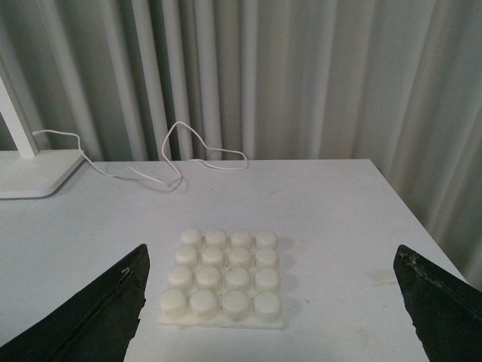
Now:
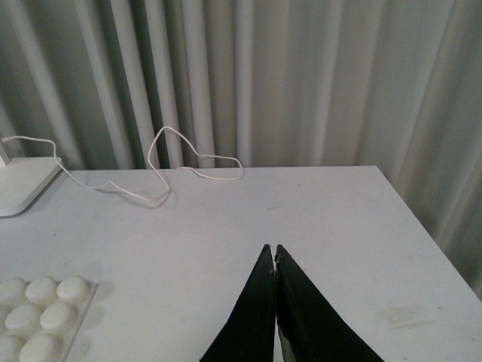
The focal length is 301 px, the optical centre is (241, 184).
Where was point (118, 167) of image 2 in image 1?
[134, 158]
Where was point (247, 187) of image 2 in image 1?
[251, 175]
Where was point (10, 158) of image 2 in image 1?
[38, 150]
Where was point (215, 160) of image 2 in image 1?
[222, 153]
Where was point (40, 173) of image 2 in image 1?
[65, 162]
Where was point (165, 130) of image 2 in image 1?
[177, 125]
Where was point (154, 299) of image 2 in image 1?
[170, 262]
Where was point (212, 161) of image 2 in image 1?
[219, 153]
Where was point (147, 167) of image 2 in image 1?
[160, 158]
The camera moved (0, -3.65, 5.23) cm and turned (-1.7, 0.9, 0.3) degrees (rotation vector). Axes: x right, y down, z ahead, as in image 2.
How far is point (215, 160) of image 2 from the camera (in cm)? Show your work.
Same point in image 1: (222, 153)
Lens distortion: small
Without the rotation = (222, 153) rotated by (1.7, -0.9, -0.3) degrees = (217, 144)
Shift in y = 144 - 160 = -16 px
Pixels from centre = 144 - 184 = -40 px
Depth = (focal length * move down - pixels from centre * move ahead) / shift = (301 * (-3.65) - (-40) * 5.23) / (-16) = (-1098.65 - (-209.2)) / (-16) = -889.45 / (-16) = 55.6 cm
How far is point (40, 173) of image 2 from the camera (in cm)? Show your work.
Same point in image 1: (65, 162)
Lens distortion: small
Without the rotation = (65, 162) rotated by (1.7, -0.9, -0.3) degrees = (58, 154)
Shift in y = 154 - 173 = -19 px
Pixels from centre = 154 - 184 = -30 px
Depth = (focal length * move down - pixels from centre * move ahead) / shift = (301 * (-3.65) - (-30) * 5.23) / (-19) = (-1098.65 - (-156.9)) / (-19) = -941.75 / (-19) = 49.6 cm
